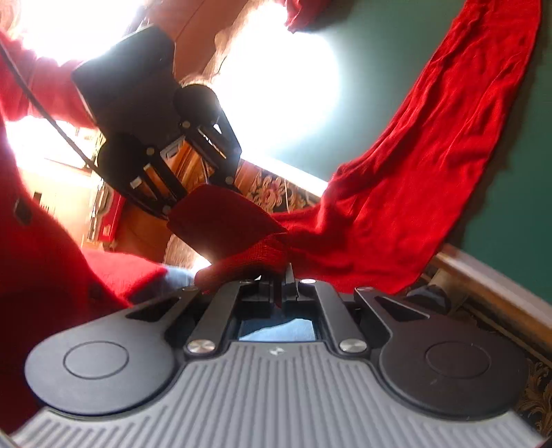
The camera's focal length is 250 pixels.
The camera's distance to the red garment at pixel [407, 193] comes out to 26.5cm.
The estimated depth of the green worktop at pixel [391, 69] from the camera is 32.2cm.
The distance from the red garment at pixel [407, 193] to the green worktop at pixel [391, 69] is 20.6cm.
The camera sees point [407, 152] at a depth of 27.2cm.
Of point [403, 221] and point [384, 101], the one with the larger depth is point [384, 101].
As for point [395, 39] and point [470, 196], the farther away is point [395, 39].
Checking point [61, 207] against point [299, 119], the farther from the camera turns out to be point [61, 207].
